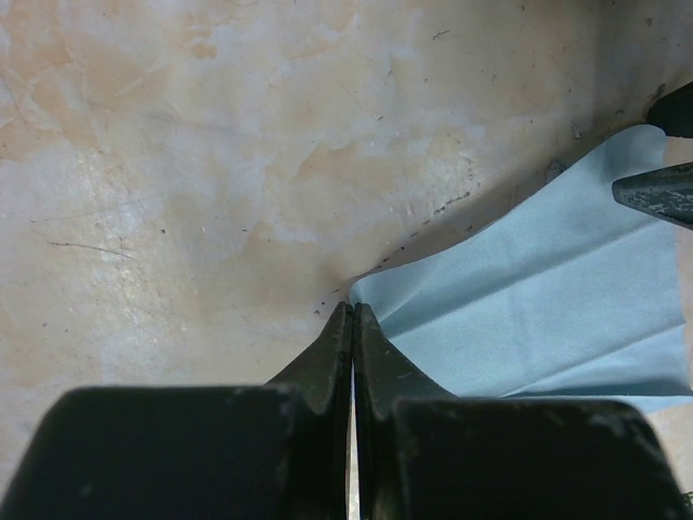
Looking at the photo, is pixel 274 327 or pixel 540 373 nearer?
pixel 274 327

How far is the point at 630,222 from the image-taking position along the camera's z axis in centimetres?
15.6

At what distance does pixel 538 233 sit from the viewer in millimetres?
152

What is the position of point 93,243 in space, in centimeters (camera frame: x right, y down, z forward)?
(-8.3, -0.6, 13.4)

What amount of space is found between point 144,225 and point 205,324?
3.9cm

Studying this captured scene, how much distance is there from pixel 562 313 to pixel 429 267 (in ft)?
0.20

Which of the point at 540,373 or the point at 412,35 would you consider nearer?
the point at 412,35

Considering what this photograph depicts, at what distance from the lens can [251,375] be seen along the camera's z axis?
15.5cm

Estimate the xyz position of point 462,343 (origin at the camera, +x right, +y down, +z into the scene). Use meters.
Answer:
(0.043, 0.032, 0.162)

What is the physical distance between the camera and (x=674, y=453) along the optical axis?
0.20 meters

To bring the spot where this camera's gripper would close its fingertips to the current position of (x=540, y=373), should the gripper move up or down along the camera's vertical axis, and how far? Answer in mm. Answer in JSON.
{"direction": "down", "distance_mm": 27}

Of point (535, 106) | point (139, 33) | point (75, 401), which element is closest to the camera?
point (75, 401)

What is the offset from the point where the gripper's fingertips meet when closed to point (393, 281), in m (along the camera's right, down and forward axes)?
(0.014, -0.012, 0.001)

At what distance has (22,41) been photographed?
116 mm

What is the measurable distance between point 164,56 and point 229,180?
0.04 meters

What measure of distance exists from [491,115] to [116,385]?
0.16 metres

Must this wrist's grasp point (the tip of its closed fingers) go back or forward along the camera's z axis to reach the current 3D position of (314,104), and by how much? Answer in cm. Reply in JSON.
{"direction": "back", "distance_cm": 1.8}

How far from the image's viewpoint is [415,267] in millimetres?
150

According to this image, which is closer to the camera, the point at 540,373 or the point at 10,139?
the point at 10,139

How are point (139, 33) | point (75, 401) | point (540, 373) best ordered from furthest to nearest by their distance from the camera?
point (540, 373) > point (139, 33) > point (75, 401)

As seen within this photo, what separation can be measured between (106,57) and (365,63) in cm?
7.5

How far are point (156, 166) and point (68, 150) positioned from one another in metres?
0.03

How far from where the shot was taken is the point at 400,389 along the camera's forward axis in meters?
0.08

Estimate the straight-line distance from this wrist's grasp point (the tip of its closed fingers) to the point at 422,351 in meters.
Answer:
0.03

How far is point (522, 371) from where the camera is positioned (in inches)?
6.68

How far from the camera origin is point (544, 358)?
0.17m

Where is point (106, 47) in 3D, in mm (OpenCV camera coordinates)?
(-70, -61, 119)
